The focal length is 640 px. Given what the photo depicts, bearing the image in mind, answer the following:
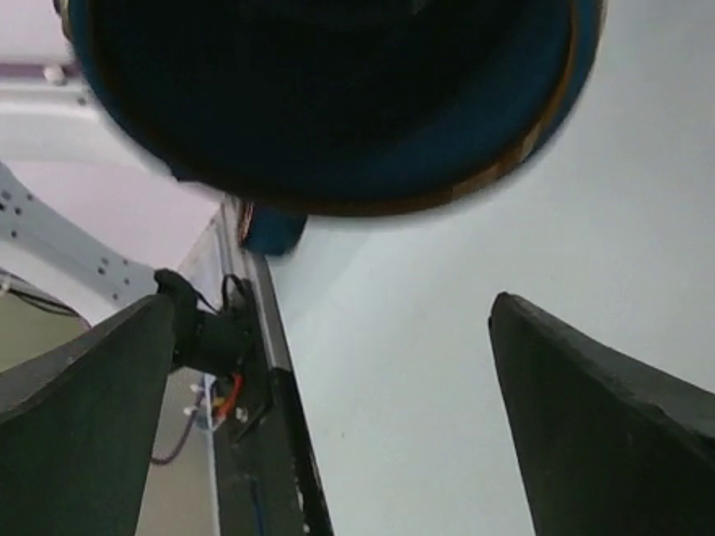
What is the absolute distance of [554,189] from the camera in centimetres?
43.5

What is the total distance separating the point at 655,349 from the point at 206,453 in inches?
19.63

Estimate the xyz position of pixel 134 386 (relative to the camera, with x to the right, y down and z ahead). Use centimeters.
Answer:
(-4.2, 2.2, 11.9)

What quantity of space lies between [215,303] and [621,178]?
55.4 cm

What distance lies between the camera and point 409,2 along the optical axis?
0.413ft

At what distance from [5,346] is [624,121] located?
0.922 meters

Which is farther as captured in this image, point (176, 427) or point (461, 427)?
point (176, 427)

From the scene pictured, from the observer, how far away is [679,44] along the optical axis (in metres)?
0.395

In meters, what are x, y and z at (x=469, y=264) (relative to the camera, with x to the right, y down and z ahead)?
(0.083, -0.003, 0.475)

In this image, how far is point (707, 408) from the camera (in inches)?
3.24

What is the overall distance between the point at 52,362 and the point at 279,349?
22.17 inches

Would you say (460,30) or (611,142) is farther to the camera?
(611,142)

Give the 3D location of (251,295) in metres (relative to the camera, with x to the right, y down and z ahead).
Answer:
(-0.120, 0.031, 0.723)

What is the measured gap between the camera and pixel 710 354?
0.314 meters

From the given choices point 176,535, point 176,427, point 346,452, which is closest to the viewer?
point 346,452

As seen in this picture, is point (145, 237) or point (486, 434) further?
point (145, 237)

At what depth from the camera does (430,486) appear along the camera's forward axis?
1.397ft

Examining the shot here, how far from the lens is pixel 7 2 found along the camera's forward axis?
2.292 ft

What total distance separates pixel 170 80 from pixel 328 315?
49.1 centimetres

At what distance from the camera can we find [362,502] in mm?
472

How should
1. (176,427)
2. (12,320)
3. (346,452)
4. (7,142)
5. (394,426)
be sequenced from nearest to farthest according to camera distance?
(7,142)
(394,426)
(346,452)
(176,427)
(12,320)

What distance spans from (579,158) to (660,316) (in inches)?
5.17

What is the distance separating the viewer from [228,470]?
636 millimetres
